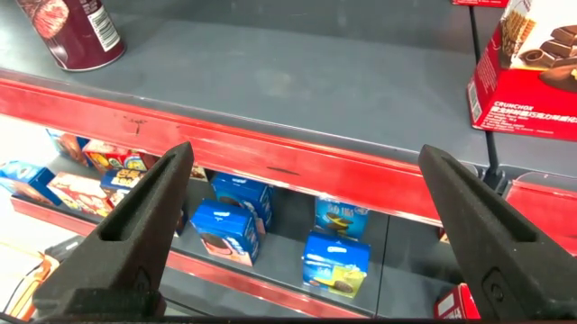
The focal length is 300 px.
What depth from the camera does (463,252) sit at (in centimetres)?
9.1

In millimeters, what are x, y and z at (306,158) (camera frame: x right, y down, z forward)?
(14, -2, 223)

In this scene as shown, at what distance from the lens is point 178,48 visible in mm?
312

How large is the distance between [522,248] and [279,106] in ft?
0.64

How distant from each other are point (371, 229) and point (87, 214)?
0.63 meters

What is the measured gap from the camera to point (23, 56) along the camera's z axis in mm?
312

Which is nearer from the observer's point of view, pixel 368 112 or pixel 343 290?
pixel 368 112

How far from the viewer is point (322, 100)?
24.5 centimetres

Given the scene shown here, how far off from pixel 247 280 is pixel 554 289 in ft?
1.89

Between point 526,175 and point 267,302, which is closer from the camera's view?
point 526,175

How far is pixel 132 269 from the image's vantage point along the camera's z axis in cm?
7.1

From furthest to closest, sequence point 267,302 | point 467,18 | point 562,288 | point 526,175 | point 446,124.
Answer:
point 267,302, point 467,18, point 446,124, point 526,175, point 562,288

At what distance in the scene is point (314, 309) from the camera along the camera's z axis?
0.55m

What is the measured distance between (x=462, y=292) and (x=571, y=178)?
1.057 ft

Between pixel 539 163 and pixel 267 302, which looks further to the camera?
pixel 267 302

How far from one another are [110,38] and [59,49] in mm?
44

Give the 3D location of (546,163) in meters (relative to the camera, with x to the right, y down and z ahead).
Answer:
(0.170, 0.001, 0.191)

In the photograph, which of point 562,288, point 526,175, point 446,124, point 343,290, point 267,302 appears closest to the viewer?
point 562,288

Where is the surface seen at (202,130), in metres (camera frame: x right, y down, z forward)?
(-0.069, -0.025, 0.238)

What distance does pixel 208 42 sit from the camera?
0.32m

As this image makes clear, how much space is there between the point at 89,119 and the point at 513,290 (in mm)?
321

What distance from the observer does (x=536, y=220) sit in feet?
0.62

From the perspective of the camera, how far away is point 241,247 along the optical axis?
545 millimetres
